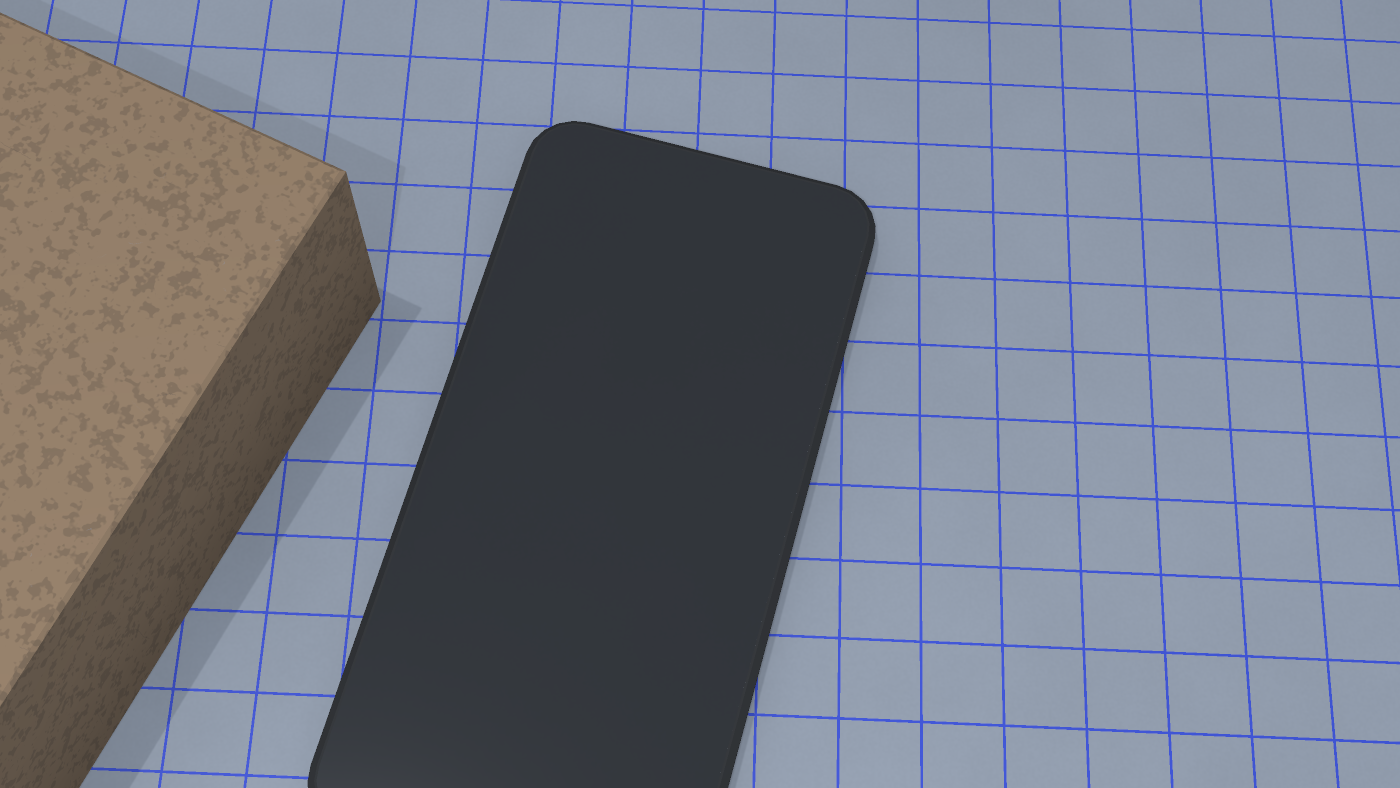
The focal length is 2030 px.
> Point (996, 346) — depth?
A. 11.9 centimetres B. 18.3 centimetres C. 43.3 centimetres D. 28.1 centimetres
C
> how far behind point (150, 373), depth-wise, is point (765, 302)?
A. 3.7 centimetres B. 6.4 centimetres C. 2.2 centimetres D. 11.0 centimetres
B
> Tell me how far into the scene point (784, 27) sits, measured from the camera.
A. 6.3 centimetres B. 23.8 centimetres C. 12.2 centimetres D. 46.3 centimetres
D
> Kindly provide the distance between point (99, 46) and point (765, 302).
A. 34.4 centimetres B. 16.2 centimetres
B
